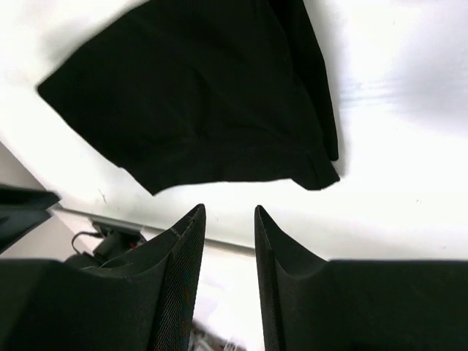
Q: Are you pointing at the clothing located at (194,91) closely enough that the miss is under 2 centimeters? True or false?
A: False.
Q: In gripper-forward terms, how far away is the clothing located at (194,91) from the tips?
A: 14.1 centimeters.
